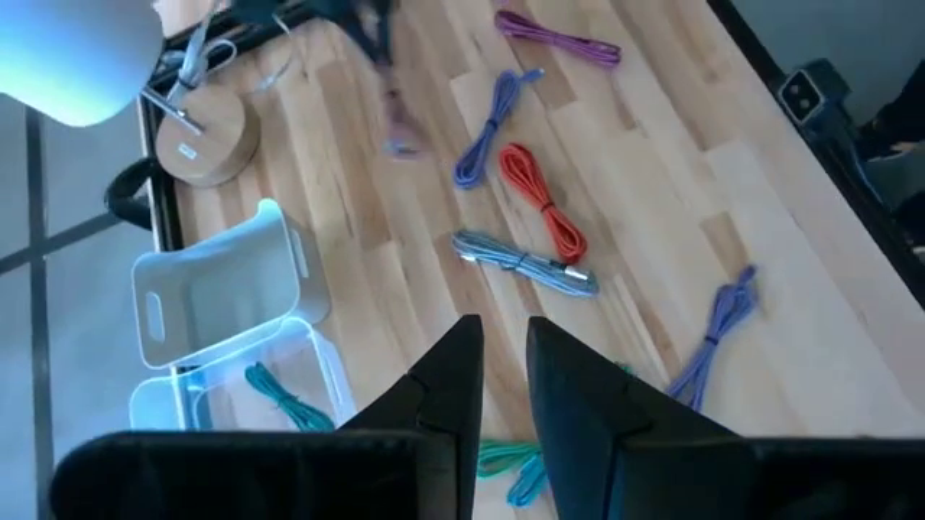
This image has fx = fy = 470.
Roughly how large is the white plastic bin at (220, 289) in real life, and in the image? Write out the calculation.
Real size ≈ 20.6 cm
Edges: (138, 317), (315, 251)
Size in the image = √((315 - 138)² + (317 - 251)²) = 189 px
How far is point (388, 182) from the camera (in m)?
0.578
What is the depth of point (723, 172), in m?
0.490
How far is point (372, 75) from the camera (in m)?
0.628
